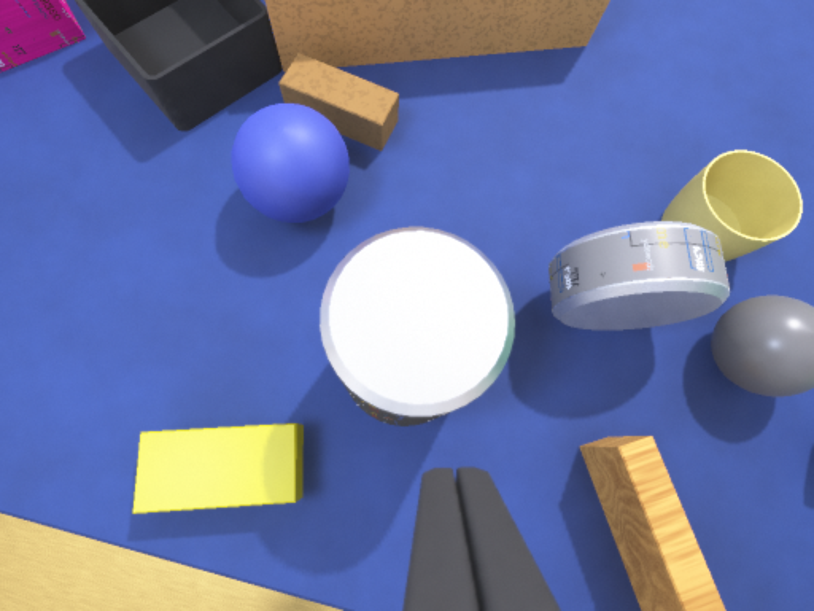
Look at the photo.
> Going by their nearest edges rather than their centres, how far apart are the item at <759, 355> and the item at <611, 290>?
2 centimetres
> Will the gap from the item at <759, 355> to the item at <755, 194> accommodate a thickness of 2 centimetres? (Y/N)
Y
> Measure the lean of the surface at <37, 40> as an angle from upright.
0 deg
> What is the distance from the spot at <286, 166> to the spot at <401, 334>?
13 centimetres
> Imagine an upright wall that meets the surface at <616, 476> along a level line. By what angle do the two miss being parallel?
0 deg
